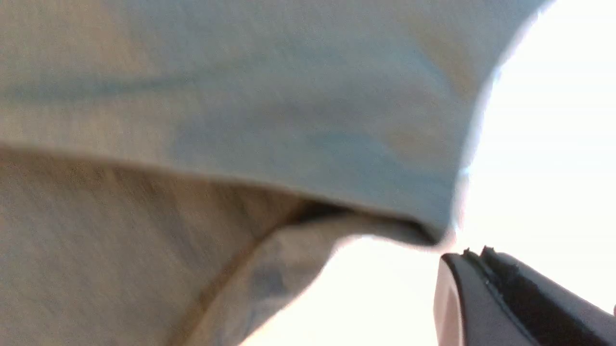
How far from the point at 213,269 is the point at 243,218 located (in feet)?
0.066

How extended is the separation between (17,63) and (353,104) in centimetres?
11.2

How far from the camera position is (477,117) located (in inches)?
8.21

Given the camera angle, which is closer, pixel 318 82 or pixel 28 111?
pixel 28 111

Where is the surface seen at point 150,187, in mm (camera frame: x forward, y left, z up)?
(139, 51, -3)

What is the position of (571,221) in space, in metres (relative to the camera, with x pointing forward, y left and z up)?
(0.256, -0.153, -0.025)

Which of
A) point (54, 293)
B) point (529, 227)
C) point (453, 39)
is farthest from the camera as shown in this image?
point (529, 227)

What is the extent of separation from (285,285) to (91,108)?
0.283ft

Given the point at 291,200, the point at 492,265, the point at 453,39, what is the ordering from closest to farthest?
the point at 492,265 → the point at 291,200 → the point at 453,39

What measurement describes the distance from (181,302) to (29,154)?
6.4 centimetres

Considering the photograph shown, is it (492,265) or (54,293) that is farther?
(54,293)

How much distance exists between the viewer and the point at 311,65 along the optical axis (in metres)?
0.163

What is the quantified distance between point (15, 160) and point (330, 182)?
10.1 centimetres

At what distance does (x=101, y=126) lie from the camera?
131mm

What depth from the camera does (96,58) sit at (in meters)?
0.130

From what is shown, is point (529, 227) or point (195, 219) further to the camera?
point (529, 227)

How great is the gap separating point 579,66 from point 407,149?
135 millimetres

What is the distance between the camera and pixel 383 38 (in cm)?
17.9

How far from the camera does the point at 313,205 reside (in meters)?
0.165

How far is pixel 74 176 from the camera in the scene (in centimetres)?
13.0

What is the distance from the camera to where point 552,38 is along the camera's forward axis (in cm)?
23.3

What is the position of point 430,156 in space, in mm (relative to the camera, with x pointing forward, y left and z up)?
(194, -54, 10)

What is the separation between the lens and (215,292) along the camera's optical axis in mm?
150
